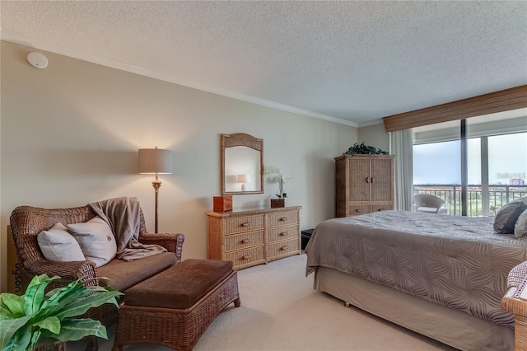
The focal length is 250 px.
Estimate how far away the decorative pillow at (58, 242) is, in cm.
177.5
